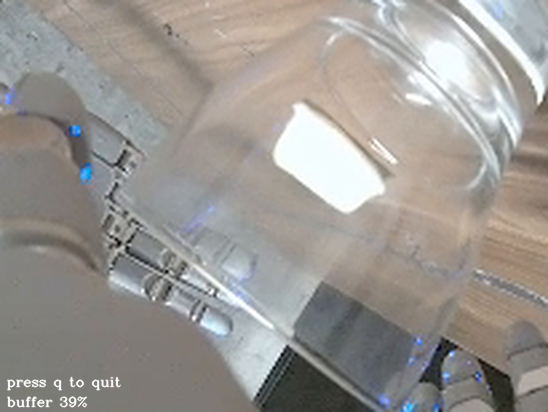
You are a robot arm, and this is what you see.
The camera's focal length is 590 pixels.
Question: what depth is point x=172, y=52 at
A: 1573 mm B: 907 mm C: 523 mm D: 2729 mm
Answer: C

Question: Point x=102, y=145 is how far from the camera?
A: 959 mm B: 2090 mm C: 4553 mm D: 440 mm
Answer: D

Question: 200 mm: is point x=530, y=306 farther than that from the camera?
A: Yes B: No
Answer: A

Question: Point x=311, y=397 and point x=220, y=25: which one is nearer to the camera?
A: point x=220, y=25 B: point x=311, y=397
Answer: A

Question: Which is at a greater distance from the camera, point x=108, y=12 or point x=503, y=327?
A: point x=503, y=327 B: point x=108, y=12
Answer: B

